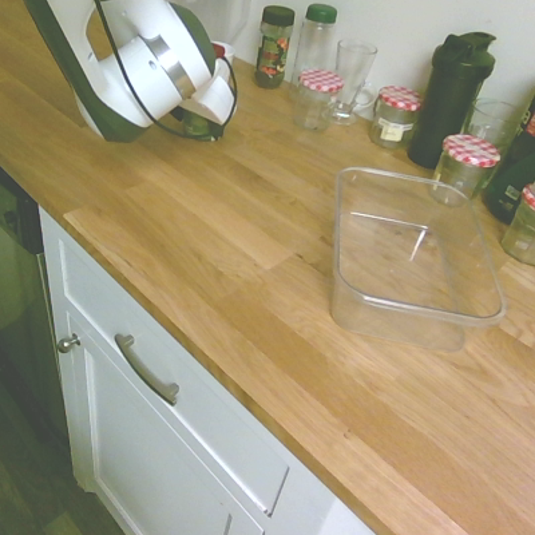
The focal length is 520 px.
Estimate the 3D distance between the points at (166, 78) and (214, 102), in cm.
11.3
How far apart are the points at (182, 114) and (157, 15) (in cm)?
30.3
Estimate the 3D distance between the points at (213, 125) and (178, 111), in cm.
10.5
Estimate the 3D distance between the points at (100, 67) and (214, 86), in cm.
18.5
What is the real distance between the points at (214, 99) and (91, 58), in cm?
19.2
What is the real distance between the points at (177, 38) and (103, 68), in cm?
13.6
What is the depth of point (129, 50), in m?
0.609
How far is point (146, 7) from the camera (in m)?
0.620
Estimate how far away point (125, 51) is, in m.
0.608
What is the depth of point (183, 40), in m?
0.717
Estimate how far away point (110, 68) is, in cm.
61.0
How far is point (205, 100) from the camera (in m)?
0.738
